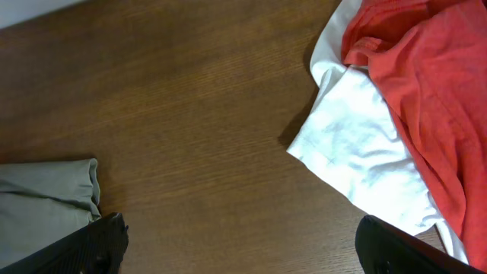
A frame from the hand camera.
> Is the white garment at (348, 147) rightward of where the gripper currently is? Return a boolean.
True
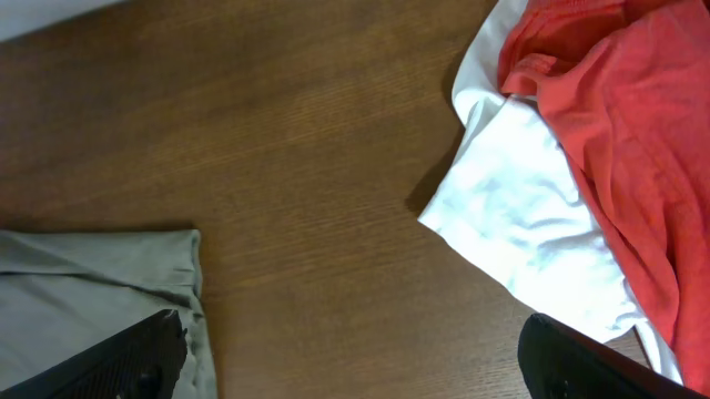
> Is the cloth at (87, 283) rightward of where the gripper currently is? Return a boolean.
False
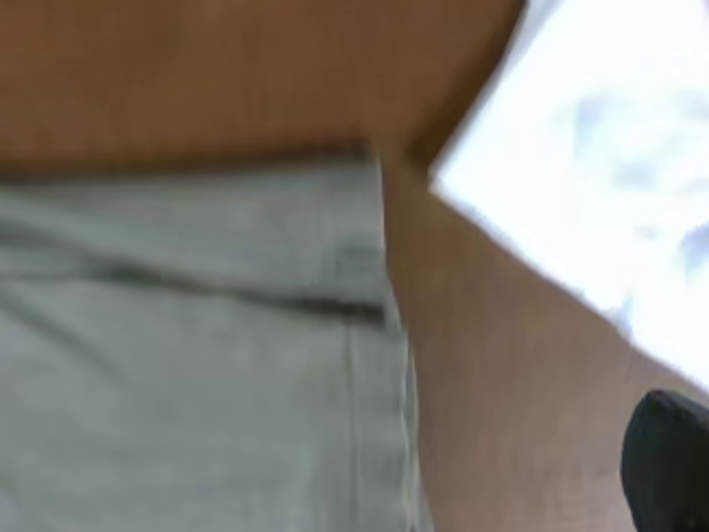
> Is the cloth at (153, 317) rightward of where the gripper currently is? Return a boolean.
False
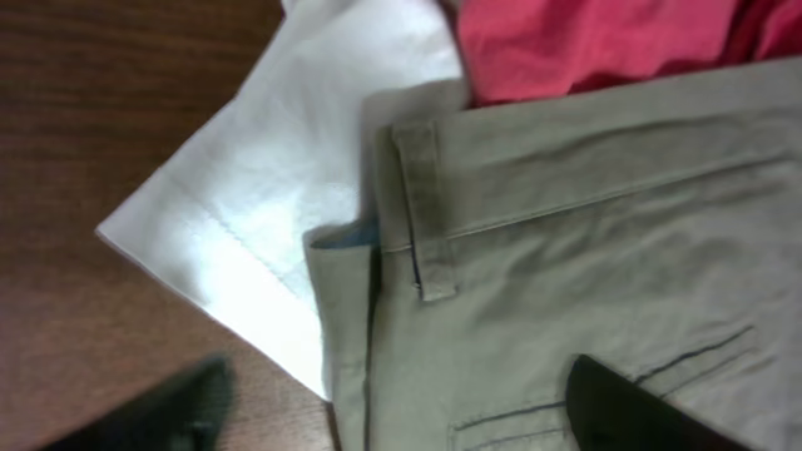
> Is the cloth at (357, 69) rightward of where the gripper currently is? Return a boolean.
False
